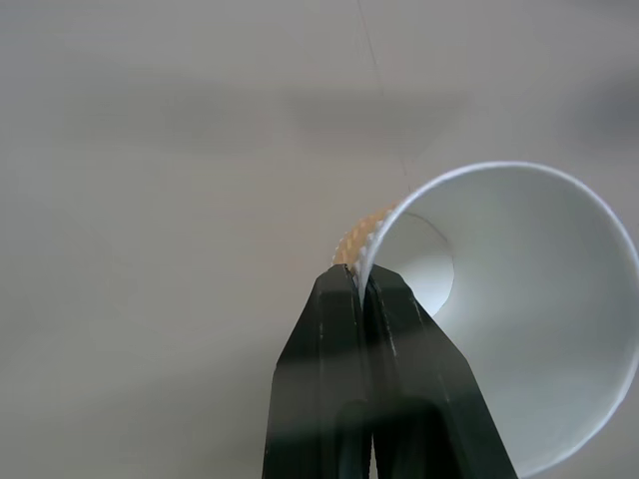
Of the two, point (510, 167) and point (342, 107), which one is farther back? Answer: point (342, 107)
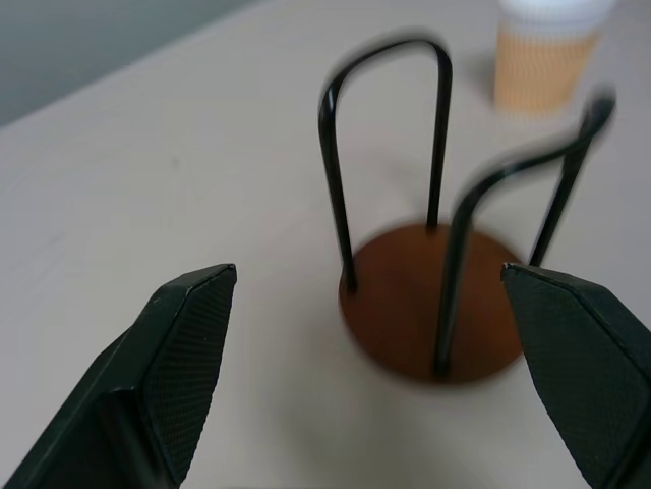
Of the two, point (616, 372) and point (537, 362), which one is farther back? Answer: point (537, 362)
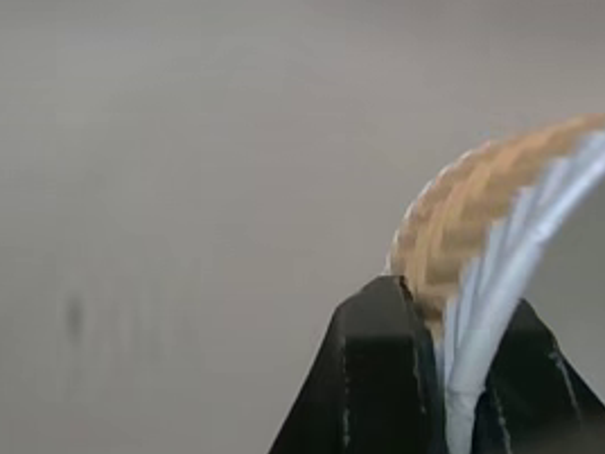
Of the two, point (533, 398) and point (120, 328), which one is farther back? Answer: point (120, 328)
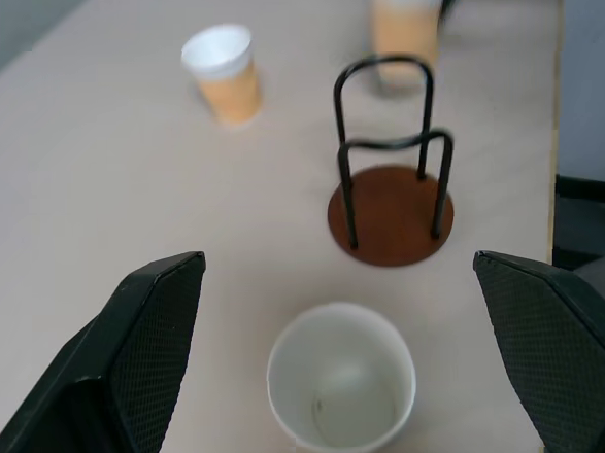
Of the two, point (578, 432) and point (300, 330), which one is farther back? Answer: point (300, 330)
